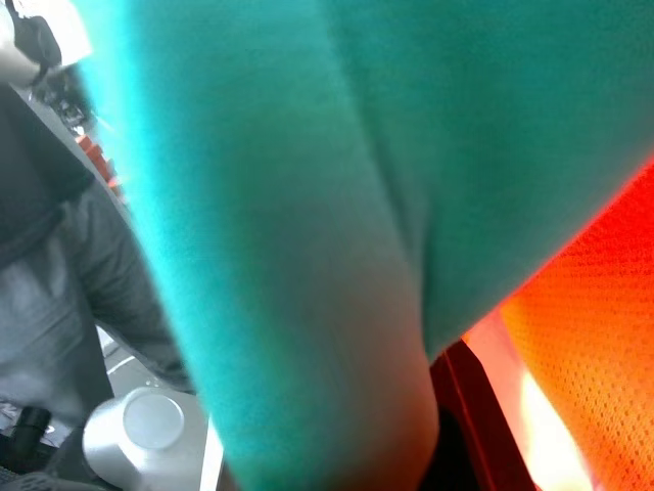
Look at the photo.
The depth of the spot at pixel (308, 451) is 54 mm.
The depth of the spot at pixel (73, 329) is 573 mm.
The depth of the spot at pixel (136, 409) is 341 mm.
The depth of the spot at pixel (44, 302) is 541 mm.
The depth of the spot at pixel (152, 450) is 323 mm.
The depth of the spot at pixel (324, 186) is 52 mm.
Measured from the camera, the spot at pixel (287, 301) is 51 mm away.
